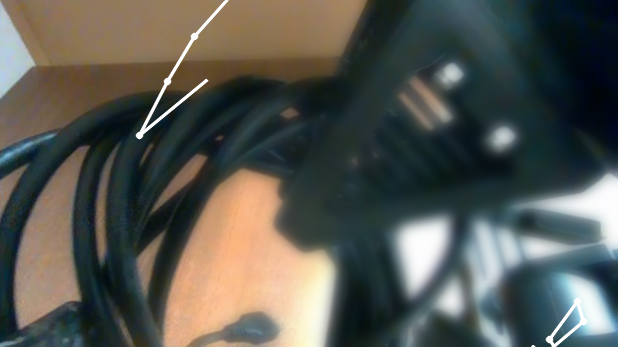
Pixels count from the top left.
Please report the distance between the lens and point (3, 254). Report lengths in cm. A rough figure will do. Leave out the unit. 9
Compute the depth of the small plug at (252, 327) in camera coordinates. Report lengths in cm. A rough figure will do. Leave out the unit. 42
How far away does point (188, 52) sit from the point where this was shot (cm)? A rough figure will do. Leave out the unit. 80
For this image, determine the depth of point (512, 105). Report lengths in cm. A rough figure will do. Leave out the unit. 10
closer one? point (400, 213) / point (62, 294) point (400, 213)
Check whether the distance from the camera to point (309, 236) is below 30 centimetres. Yes
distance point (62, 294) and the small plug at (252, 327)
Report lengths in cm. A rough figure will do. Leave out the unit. 22
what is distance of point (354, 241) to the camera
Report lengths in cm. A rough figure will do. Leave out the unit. 13
